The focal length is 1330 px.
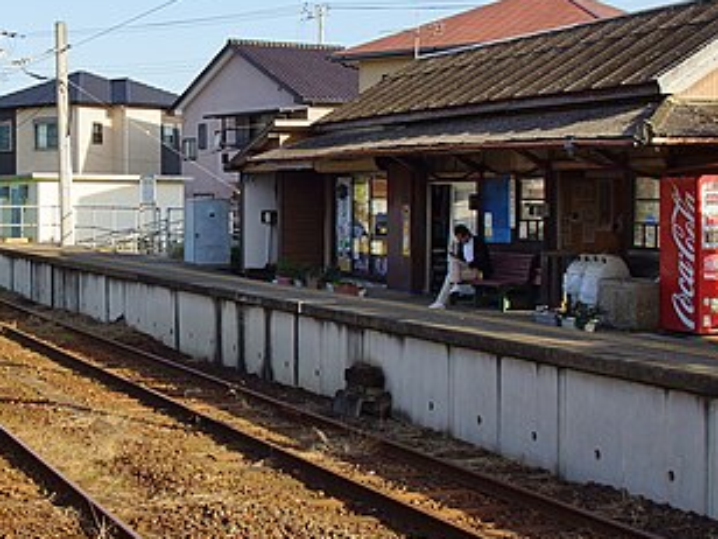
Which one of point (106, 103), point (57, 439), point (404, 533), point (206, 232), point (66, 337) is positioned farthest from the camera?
point (106, 103)

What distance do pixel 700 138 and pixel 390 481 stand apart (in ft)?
19.9

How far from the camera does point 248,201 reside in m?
25.1

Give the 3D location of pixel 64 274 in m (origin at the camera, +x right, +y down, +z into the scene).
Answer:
(-5.38, 0.10, 23.95)

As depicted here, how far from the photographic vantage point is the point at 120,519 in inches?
320

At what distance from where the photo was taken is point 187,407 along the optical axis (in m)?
12.2

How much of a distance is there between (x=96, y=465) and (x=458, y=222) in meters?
8.86

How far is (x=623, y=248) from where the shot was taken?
15465mm

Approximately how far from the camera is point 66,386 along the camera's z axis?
46.0 feet

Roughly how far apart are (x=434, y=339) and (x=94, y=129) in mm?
38646

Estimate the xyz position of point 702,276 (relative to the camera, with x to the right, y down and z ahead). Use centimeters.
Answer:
(312, 5, 1279)

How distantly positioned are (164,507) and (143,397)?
448cm

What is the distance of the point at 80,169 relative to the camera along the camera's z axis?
48.2 meters

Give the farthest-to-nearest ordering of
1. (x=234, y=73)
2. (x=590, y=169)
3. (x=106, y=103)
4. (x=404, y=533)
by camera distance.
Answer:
(x=106, y=103), (x=234, y=73), (x=590, y=169), (x=404, y=533)

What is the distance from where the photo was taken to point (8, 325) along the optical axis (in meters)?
20.0

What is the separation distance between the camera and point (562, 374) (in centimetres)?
964

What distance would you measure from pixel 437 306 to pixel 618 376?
6.77 meters

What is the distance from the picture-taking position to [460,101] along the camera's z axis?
1876 cm

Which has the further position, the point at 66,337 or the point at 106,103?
the point at 106,103

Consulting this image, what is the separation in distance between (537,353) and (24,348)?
9.48 meters

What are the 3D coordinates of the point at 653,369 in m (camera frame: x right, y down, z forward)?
(1.82, 0.62, 8.68)

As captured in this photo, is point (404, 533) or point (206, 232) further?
point (206, 232)
